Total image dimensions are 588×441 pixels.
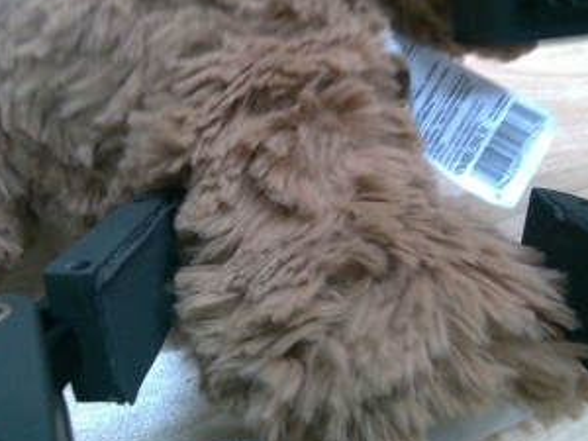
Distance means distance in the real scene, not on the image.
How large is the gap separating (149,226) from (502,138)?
10.8 cm

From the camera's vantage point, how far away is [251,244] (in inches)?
3.05

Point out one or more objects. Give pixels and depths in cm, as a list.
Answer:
- teddy (306,238): 7.5 cm
- white tag (475,120): 13.1 cm

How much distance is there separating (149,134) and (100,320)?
38 mm

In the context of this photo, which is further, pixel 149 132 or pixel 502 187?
pixel 502 187

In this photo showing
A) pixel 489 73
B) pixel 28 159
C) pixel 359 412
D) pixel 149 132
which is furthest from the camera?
pixel 489 73

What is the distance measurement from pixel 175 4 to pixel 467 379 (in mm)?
102

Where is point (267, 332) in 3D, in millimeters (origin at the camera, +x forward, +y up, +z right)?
(72, -19, -4)

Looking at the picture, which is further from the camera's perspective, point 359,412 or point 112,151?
point 112,151

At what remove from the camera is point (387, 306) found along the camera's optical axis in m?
0.071

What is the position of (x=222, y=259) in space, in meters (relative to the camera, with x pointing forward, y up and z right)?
(0.080, -0.007, -0.013)

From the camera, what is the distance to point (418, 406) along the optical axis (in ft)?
0.220

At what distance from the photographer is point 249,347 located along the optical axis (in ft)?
0.237

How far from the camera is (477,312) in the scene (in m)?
0.070

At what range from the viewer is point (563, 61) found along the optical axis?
0.296m

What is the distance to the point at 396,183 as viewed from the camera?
0.268ft

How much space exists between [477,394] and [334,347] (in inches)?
1.01

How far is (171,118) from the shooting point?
85 millimetres
